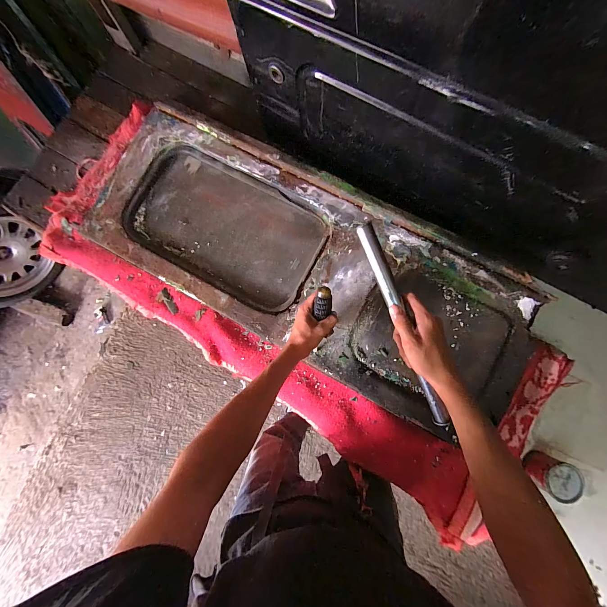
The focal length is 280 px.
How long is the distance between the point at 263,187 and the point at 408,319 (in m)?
0.440

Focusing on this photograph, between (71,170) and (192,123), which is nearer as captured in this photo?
(192,123)

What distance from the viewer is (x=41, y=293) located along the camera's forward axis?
58.40 inches

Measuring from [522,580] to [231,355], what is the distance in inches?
22.34

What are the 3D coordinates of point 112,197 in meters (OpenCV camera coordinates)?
(-0.444, -0.247, 0.640)

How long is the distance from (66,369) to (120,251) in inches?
49.31

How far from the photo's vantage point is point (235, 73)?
70.5 centimetres

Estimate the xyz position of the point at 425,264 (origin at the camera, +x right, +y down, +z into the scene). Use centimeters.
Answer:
(26.0, -8.3, 58.8)

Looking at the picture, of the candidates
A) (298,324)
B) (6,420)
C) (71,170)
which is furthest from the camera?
(6,420)

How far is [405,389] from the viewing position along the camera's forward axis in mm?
558

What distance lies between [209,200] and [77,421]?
1.315 metres

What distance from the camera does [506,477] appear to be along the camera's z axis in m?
0.329

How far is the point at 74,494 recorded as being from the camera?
1252 mm

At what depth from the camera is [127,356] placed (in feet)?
4.355

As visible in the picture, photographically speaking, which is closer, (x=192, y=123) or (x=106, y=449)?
(x=192, y=123)

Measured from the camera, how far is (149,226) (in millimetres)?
650

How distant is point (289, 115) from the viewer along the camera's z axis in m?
0.585

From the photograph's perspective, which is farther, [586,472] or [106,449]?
[106,449]

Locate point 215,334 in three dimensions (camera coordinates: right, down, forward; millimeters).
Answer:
(-210, 73, 654)

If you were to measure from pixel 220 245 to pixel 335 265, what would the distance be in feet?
0.874

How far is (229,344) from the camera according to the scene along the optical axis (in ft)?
2.128

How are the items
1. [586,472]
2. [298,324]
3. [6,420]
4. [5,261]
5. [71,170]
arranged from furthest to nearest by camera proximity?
1. [6,420]
2. [5,261]
3. [71,170]
4. [586,472]
5. [298,324]

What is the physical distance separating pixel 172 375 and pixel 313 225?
1086 mm
